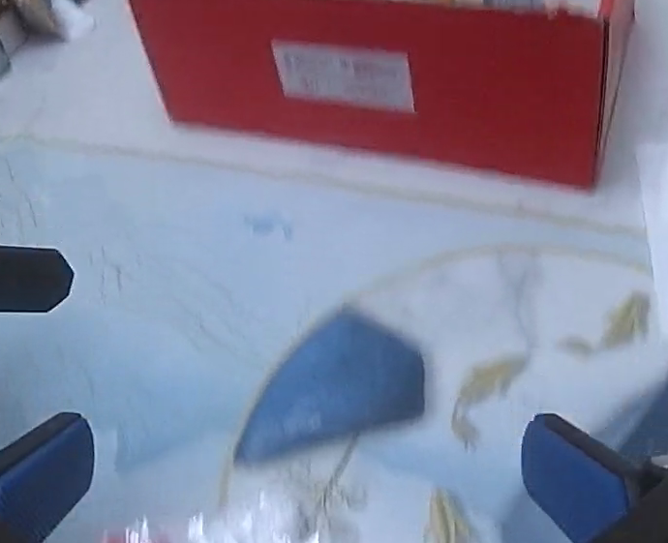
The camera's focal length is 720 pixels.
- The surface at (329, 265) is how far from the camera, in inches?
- 14.4 in.
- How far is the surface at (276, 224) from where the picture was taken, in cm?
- 39.3 cm.
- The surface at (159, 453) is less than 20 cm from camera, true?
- No.
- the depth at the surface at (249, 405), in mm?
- 316 mm.
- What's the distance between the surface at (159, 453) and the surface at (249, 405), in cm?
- 4.6 cm.
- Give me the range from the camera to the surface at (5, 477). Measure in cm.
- 8.9 cm.
